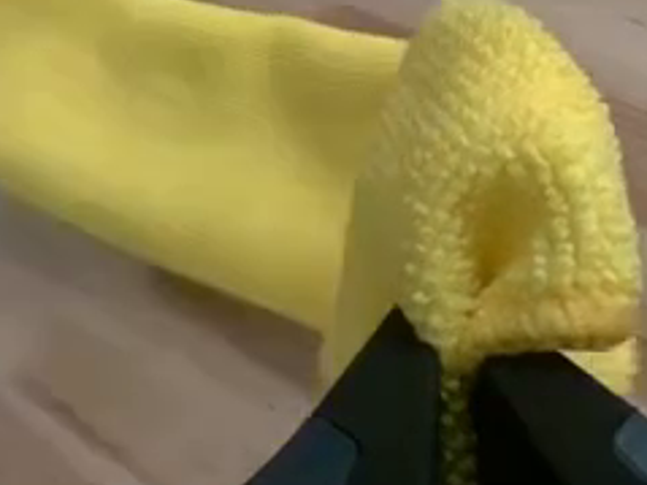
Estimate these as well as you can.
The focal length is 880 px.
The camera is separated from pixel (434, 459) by 7.0 cm.
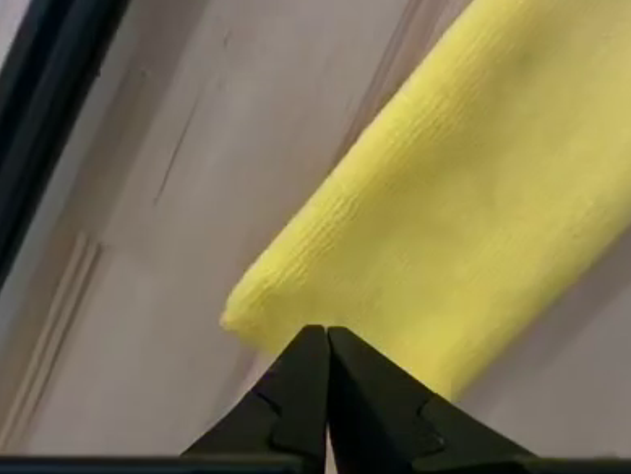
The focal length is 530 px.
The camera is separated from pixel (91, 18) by 16.1 cm.
